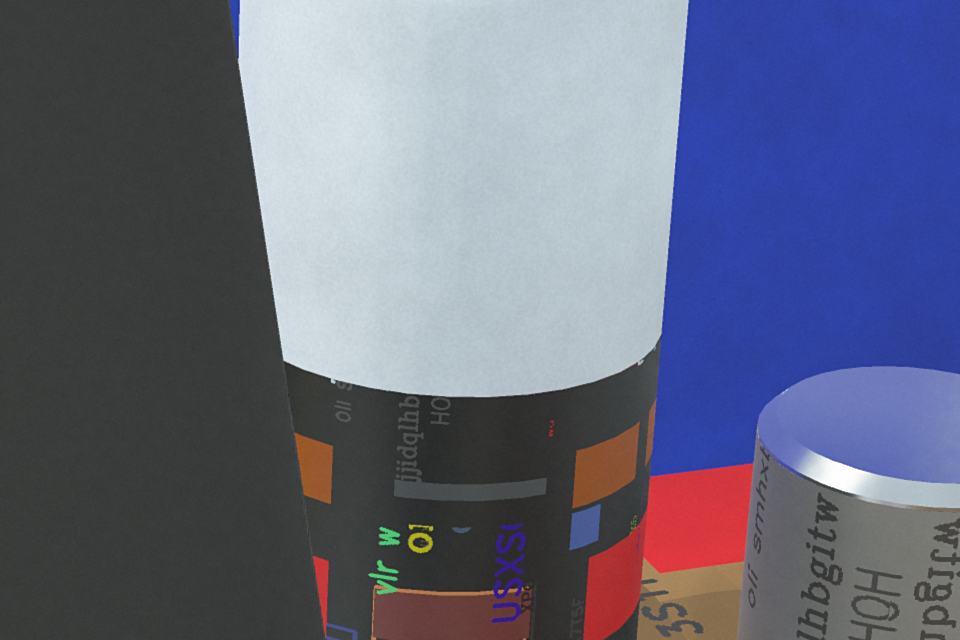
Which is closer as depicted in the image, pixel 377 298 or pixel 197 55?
pixel 197 55

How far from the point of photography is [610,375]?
577 millimetres

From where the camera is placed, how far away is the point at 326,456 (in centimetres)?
57.4

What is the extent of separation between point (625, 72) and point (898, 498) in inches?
5.59

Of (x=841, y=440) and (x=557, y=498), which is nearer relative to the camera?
(x=557, y=498)

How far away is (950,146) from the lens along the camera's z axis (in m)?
1.19

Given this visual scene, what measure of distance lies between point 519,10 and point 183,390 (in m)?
0.25

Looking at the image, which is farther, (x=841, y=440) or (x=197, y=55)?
(x=841, y=440)

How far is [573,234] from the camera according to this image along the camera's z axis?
0.56 m

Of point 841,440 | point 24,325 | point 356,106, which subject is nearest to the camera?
point 24,325

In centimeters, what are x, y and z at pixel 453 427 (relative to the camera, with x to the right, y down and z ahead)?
(-0.5, 2.1, 56.5)

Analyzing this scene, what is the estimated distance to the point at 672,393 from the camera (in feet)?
3.75

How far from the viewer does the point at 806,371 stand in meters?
1.18

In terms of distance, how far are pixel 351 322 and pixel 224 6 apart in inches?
10.53

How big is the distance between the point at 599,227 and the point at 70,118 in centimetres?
29.0

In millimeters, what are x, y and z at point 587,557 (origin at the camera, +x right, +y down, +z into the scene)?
(22, 48, 589)

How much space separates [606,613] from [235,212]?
0.31 m

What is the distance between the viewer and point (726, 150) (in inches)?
43.96

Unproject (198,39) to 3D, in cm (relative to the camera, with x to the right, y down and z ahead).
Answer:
(-2.8, -2.8, 29.1)

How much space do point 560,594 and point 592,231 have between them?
0.253 feet

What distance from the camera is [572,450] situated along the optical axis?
0.58 metres

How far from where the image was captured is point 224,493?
0.30 metres

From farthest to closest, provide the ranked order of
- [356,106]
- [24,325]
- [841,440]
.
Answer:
1. [841,440]
2. [356,106]
3. [24,325]
